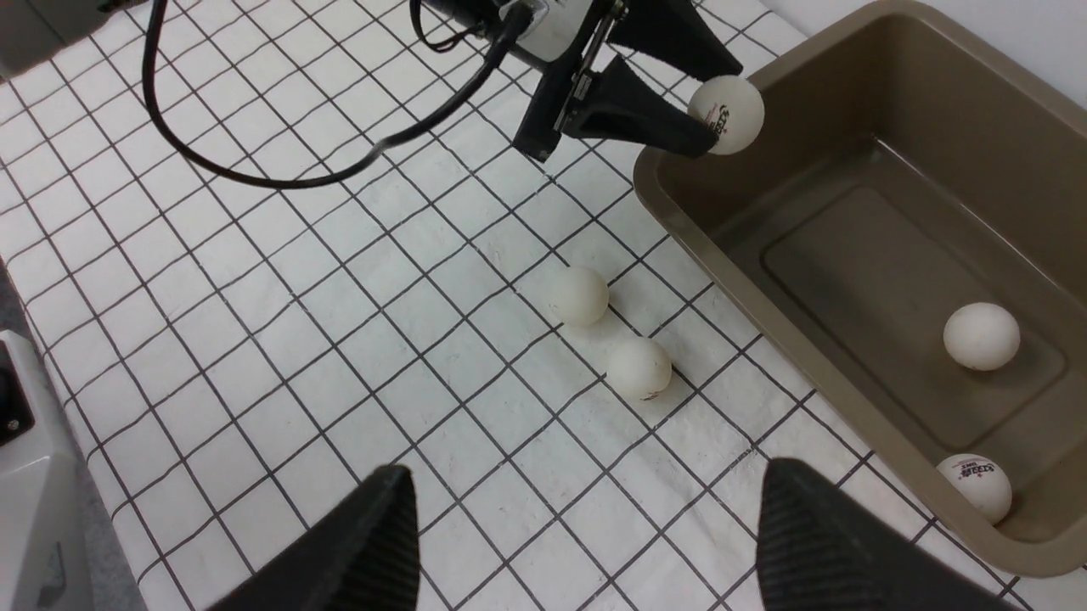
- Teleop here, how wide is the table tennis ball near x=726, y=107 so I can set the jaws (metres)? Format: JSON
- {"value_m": 0.031}
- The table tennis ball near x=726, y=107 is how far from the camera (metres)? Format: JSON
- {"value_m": 0.391}
